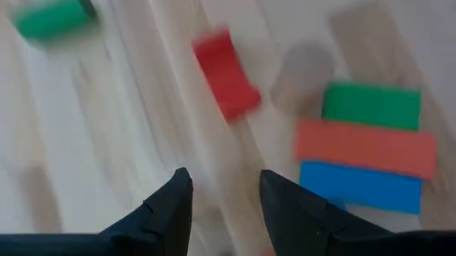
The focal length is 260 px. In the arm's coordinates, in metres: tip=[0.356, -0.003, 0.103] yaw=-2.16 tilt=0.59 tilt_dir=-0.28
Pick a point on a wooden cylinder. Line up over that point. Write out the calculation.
Wooden cylinder: pixel (301, 71)
Going straight down, the gripper lands at: (240, 188)
Gap right in the image ≈ 0.042 m
Gap up in the image ≈ 0.064 m
Image right, in the arm's axes = (cos(yaw), sin(yaw)) = (cos(-2.16), sin(-2.16)) = (-0.556, -0.831)
Image up, in the arm's axes = (-sin(yaw), cos(yaw)) = (0.831, -0.556)
Move = gap right × image right + gap up × image up = 0.042 × (-0.556, -0.831) + 0.064 × (0.831, -0.556) = (0.030, -0.070) m
New position = tip + move = (0.356, -0.003) + (0.030, -0.070) = (0.386, -0.073) m
Distance to move = √(0.030² + (-0.070)²) = 0.076 m
Already lined up (within 0.02 m)? 0.076 ≥ 0.02, so no
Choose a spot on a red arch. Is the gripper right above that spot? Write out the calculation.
Red arch: pixel (225, 74)
Going straight down, the gripper lands at: (240, 188)
Gap right in the image ≈ -0.007 m
Gap up in the image ≈ 0.088 m
Image right, in the arm's axes = (cos(yaw), sin(yaw)) = (cos(-2.16), sin(-2.16)) = (-0.556, -0.831)
Image up, in the arm's axes = (-sin(yaw), cos(yaw)) = (0.831, -0.556)
Move = gap right × image right + gap up × image up = -0.007 × (-0.556, -0.831) + 0.088 × (0.831, -0.556) = (0.077, -0.043) m
New position = tip + move = (0.356, -0.003) + (0.077, -0.043) = (0.433, -0.046) m
Distance to move = √(0.077² + (-0.043)²) = 0.088 m
Lined up (within 0.02 m)? 0.088 ≥ 0.02, so no
